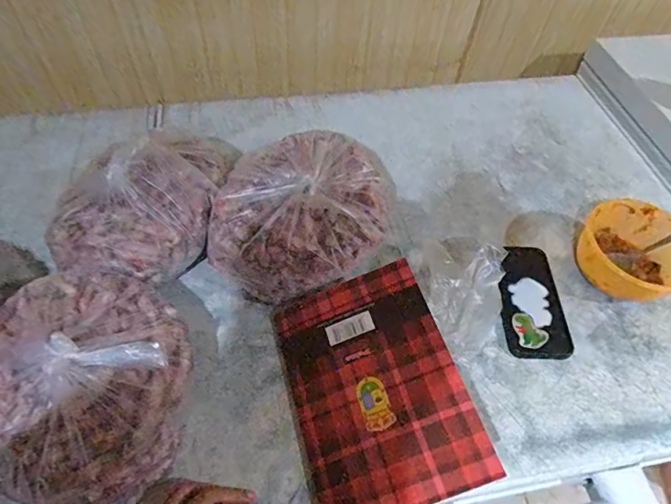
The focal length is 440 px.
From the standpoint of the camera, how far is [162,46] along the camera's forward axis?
669 millimetres

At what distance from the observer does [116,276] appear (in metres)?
0.494

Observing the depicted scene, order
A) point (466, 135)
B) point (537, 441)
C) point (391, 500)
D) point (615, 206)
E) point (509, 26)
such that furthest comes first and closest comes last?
point (509, 26) > point (466, 135) > point (615, 206) > point (537, 441) > point (391, 500)

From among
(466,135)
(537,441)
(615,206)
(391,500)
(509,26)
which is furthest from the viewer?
(509,26)

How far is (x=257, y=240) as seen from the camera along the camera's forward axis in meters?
0.504

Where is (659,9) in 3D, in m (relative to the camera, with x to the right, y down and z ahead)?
(0.709, -0.531, 0.956)

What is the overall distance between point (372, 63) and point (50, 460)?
0.772 m

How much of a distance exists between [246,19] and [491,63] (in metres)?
0.588

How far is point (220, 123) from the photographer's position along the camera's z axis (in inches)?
28.90

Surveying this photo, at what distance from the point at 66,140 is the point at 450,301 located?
2.174 ft

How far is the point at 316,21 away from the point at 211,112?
0.241m

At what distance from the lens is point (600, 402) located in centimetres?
50.3

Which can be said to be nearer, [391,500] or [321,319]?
[391,500]

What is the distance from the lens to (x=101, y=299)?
18.18 inches

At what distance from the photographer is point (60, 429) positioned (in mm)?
395

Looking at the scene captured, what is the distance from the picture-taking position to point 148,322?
1.501 feet

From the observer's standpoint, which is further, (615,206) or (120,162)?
(615,206)

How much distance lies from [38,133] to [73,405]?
47.2 cm

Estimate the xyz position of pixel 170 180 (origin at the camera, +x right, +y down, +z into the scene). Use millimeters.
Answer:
(-200, -87, 528)

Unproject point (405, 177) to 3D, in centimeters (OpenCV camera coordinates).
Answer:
(11.0, -11.8, 68.8)

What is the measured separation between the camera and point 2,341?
433mm

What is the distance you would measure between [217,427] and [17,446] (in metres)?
0.176

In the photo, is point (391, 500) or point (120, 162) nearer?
point (391, 500)
